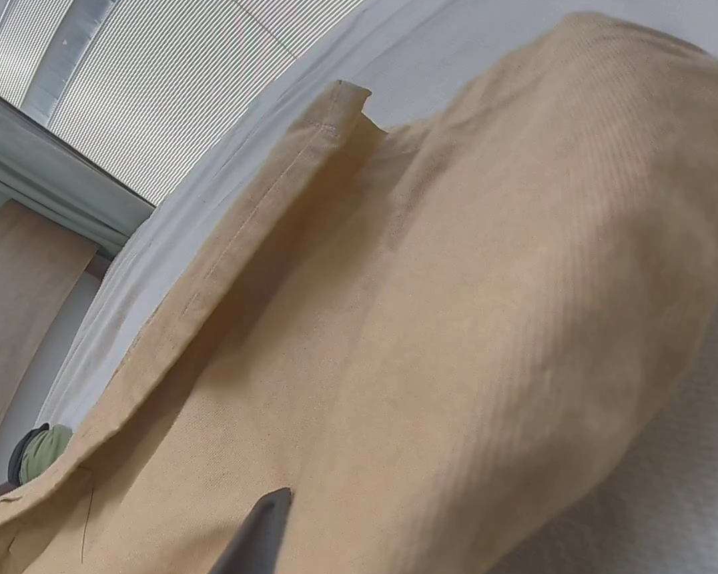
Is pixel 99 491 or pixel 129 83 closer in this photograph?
pixel 99 491

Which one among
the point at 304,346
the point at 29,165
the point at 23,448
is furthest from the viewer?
the point at 29,165

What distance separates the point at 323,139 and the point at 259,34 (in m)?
1.04

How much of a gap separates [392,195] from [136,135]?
3.913 feet

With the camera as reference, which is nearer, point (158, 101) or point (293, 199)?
point (293, 199)

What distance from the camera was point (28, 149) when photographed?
0.75 metres

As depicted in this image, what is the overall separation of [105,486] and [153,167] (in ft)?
3.85

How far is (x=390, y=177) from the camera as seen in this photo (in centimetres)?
13.3

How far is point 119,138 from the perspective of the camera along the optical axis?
93.2 cm

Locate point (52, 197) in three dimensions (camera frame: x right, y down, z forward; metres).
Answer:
(-1.010, -0.329, 0.870)

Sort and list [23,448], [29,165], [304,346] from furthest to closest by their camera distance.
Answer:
[29,165] → [23,448] → [304,346]

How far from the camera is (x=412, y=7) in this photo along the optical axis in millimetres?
347

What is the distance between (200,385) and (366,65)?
30.5cm

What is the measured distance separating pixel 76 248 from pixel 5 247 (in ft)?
0.84

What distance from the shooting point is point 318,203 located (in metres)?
0.13

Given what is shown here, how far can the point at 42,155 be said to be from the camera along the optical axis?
783 millimetres

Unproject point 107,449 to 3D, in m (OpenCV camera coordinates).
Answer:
(-0.126, 0.082, 0.135)

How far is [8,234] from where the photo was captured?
2.530 feet

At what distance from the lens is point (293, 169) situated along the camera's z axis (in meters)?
0.12

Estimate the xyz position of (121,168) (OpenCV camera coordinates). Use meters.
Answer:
(-0.797, -0.430, 0.991)

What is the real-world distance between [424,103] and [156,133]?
1.11 metres

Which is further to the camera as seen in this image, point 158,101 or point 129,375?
point 158,101

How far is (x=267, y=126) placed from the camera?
435 millimetres
